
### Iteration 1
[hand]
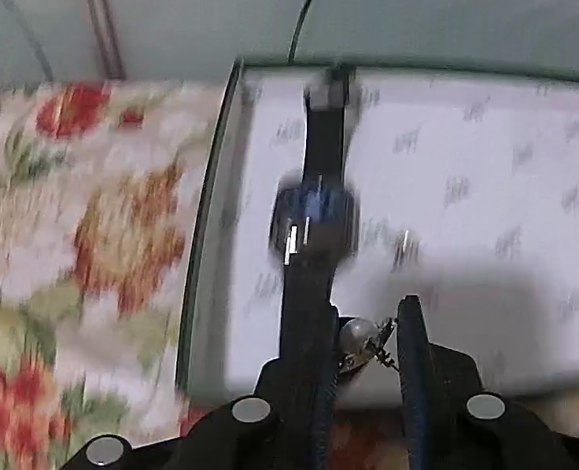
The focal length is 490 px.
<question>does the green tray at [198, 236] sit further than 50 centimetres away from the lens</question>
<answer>No.</answer>
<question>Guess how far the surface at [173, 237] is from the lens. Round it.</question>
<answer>About 25 centimetres.</answer>
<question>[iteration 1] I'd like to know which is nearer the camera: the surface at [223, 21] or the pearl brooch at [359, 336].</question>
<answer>The pearl brooch at [359, 336].</answer>

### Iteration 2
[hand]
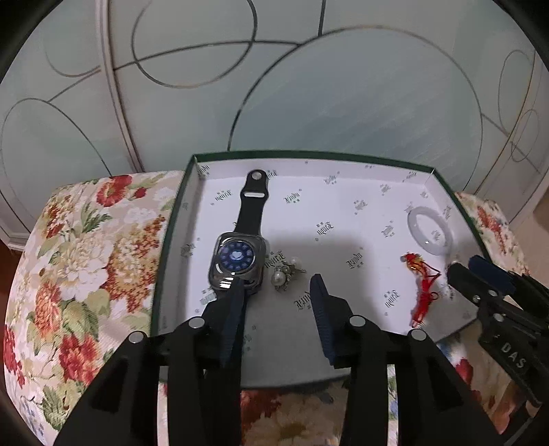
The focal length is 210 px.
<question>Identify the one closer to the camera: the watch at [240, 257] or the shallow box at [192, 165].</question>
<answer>The watch.</answer>
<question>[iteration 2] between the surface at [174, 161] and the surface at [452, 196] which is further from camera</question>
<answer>The surface at [174, 161].</answer>
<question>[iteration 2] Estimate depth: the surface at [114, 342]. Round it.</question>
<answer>About 11 centimetres.</answer>
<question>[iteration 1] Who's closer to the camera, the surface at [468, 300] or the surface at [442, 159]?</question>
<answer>The surface at [468, 300].</answer>
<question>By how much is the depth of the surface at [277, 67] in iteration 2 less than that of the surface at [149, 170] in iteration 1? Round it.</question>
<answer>10 centimetres.</answer>
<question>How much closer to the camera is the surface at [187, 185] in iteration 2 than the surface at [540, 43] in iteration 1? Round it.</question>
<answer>13 centimetres.</answer>
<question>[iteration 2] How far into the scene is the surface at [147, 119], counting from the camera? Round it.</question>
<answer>About 21 centimetres.</answer>
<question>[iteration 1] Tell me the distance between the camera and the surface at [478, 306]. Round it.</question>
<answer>About 22 centimetres.</answer>
